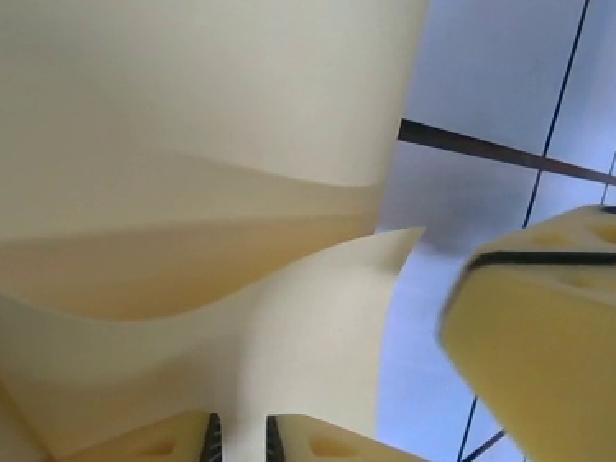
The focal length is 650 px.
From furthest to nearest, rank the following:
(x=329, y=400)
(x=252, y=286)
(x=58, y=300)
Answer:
1. (x=329, y=400)
2. (x=252, y=286)
3. (x=58, y=300)

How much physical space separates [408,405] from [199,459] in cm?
9.8

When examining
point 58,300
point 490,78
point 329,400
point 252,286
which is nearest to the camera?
point 58,300

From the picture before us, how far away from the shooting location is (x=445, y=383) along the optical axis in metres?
0.185

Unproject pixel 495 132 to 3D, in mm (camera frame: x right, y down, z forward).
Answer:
(45, -24, 162)

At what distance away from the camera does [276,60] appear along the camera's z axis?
0.088 meters

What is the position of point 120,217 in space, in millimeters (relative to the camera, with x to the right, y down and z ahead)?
(-22, -1, 73)

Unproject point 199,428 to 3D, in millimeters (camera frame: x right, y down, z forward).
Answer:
(-14, 26, 84)

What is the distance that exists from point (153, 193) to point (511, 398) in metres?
0.059

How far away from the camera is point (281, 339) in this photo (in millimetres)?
109

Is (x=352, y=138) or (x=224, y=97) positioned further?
(x=352, y=138)

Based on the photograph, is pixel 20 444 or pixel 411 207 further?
pixel 411 207

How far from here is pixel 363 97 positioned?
109 millimetres

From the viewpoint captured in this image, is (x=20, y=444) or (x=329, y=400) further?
(x=329, y=400)

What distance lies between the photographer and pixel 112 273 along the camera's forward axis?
7.4cm

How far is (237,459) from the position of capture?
0.107 m

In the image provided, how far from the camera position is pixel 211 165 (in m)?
0.083

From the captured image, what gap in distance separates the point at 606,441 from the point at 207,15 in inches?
2.89

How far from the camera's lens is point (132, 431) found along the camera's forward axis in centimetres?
8.3

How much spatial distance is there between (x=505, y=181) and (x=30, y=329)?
0.459ft

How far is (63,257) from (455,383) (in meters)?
0.148

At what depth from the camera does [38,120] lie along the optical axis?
0.061 meters

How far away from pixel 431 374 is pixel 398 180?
6.7cm
